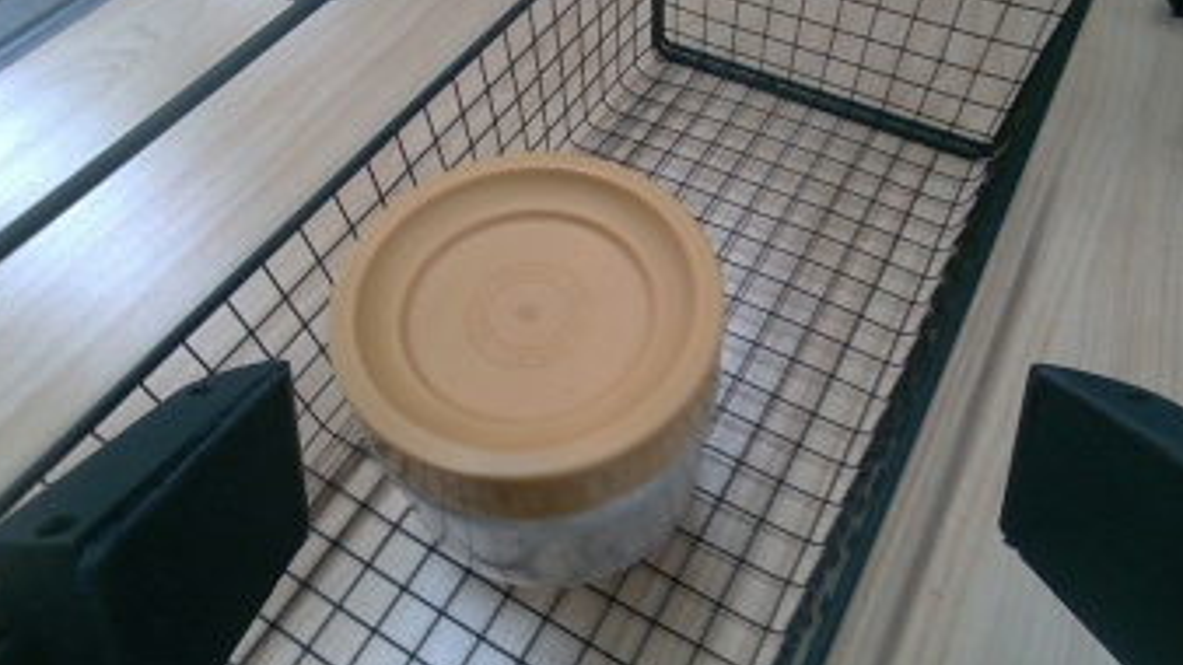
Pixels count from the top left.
Judging by the image, how wide do you think the beige plastic lid at x=530, y=306 is? Around 75 millimeters, I'd say.
For the log: distance between the basket at x=813, y=71 and the beige plastic lid at x=530, y=306? My estimate is 220 millimeters.
Checking: how far is the beige plastic lid at x=530, y=306 from my camera right now? Depth: 157 millimeters.
